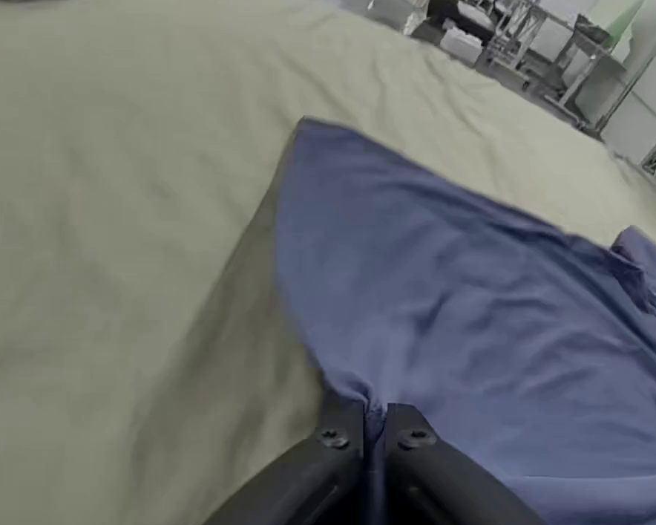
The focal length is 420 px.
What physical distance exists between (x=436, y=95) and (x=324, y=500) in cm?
71.5

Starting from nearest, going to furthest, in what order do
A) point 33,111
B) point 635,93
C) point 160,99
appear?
point 33,111 < point 160,99 < point 635,93

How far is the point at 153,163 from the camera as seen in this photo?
0.319 m

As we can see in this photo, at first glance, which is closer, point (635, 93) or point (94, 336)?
point (94, 336)

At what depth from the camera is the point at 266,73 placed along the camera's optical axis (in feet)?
1.615

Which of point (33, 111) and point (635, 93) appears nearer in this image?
point (33, 111)

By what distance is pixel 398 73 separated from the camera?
0.676 m

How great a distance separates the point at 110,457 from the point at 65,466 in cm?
2.4

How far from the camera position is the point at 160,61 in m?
0.427

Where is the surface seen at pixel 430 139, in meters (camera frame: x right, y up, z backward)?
(0.135, 0.163, -0.532)

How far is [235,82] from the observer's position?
452mm

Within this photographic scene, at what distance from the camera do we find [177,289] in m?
0.256

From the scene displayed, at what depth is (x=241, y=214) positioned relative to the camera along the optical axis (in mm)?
318

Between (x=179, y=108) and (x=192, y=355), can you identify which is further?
(x=179, y=108)

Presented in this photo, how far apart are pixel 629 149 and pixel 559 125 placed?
2.295 meters

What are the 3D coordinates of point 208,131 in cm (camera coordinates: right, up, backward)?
(-11.3, 12.0, -37.2)

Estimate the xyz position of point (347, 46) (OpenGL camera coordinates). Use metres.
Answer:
(0.029, 0.386, -0.687)

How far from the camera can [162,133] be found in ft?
1.137

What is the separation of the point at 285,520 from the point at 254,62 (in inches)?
21.28

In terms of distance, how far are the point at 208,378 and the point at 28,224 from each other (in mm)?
160

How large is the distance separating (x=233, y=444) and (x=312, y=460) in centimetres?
14.3

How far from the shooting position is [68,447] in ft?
0.567

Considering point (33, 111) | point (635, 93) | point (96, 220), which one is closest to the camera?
point (96, 220)
